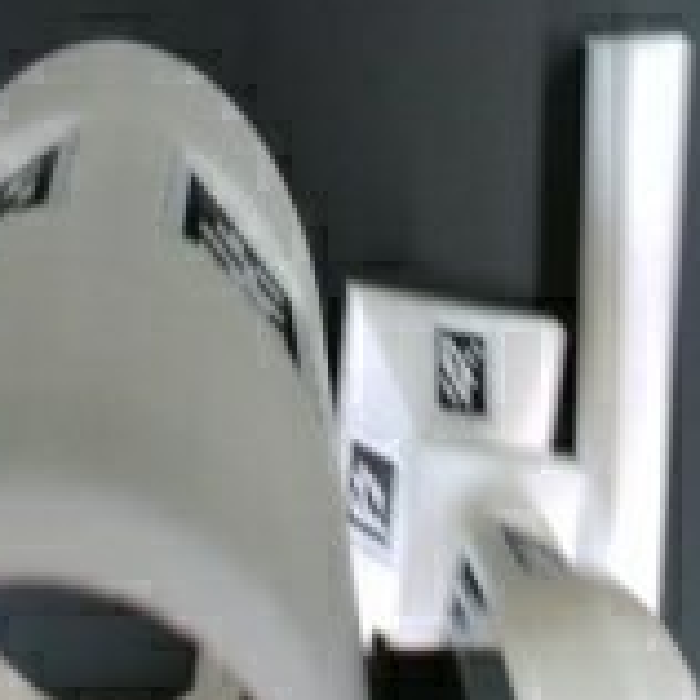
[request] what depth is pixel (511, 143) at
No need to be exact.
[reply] 11 inches
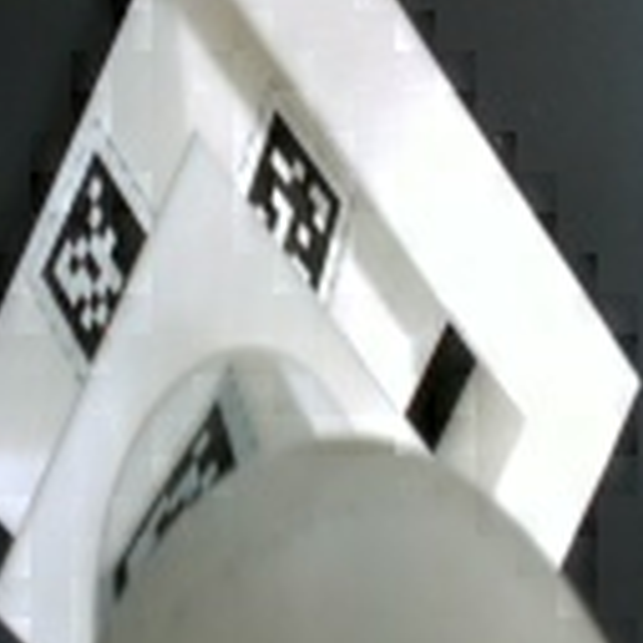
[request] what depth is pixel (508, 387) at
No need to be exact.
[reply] 7 inches
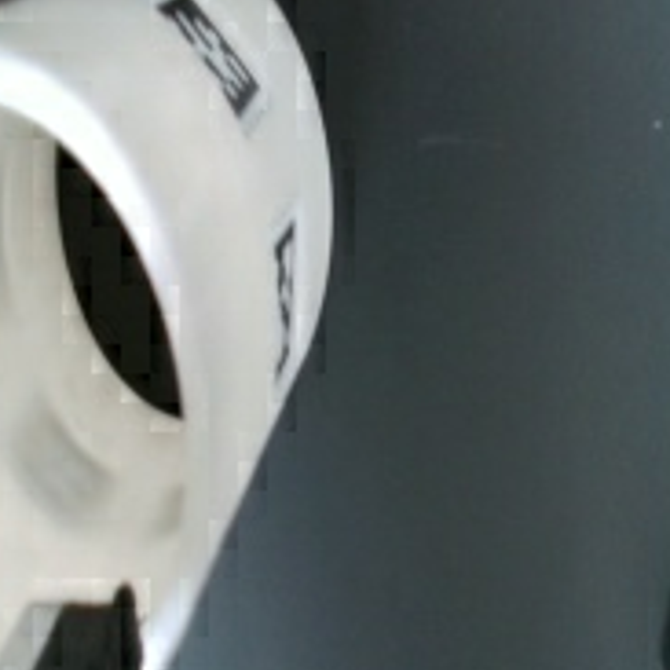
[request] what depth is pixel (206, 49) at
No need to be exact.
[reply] 5 inches
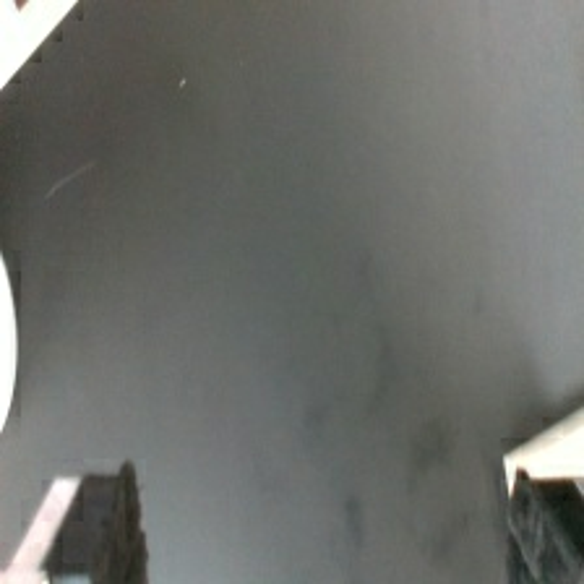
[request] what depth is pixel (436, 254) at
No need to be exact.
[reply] 8 inches
